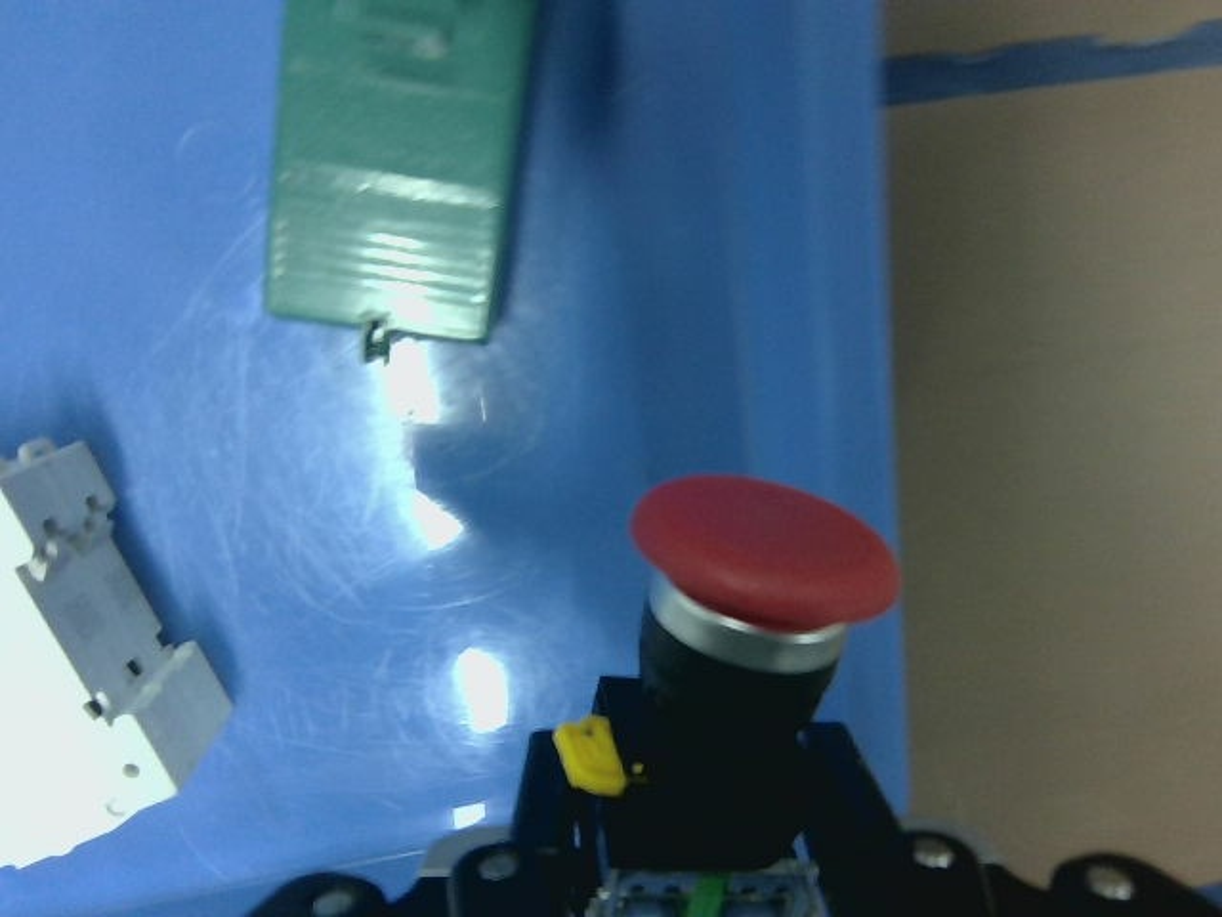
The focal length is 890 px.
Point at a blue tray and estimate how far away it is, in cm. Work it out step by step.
Position in the image: (392, 553)
Endpoints: (100, 458), (892, 458)
Span in pixels = 892 - 100 = 792 px
Real span ~ 17.5 cm
Distance = focal length * real span / span in pixels = 890 * 17.5 / 792 = 19.7 cm
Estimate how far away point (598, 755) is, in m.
0.13
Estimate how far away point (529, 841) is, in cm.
11.8
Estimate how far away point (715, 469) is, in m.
0.21
